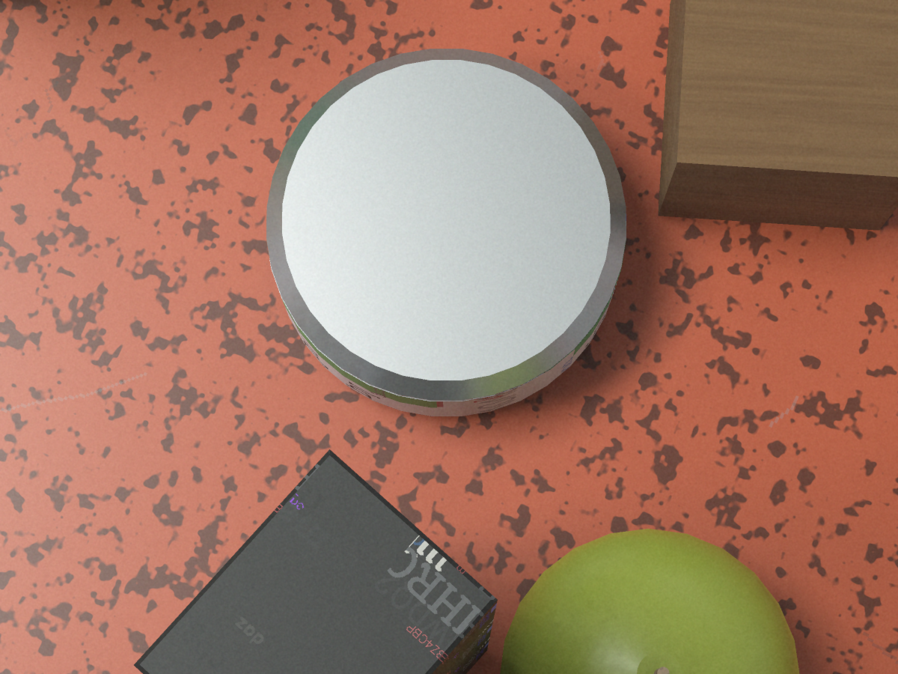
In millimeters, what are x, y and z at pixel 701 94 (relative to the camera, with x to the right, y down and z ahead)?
(57, -55, 554)

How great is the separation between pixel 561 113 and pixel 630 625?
12.5cm

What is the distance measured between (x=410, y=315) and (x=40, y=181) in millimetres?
107

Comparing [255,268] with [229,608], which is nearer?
[229,608]

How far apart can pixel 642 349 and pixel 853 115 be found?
0.083m

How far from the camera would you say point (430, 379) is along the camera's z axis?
22.16 inches

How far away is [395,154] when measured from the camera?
57.2 cm

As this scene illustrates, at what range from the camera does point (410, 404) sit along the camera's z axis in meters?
0.577

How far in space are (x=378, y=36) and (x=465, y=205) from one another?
6.6 centimetres

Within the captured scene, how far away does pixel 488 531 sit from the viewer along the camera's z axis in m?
0.592

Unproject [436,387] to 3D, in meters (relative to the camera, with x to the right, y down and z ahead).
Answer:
(-0.003, 0.012, 0.564)

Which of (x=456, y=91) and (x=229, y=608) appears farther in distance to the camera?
(x=456, y=91)

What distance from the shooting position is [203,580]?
59.0cm

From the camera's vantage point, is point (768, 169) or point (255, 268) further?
point (255, 268)

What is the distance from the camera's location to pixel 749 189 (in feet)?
1.876

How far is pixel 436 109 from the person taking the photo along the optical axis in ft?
1.883

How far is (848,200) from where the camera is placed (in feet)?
1.887

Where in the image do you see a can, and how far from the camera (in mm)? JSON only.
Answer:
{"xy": [446, 231], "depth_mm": 569}
